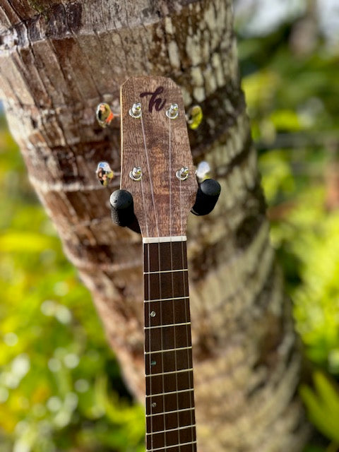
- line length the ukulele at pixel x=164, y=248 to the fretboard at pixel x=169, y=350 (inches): 3.3
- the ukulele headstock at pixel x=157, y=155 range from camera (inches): 20.8
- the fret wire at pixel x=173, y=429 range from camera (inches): 21.2
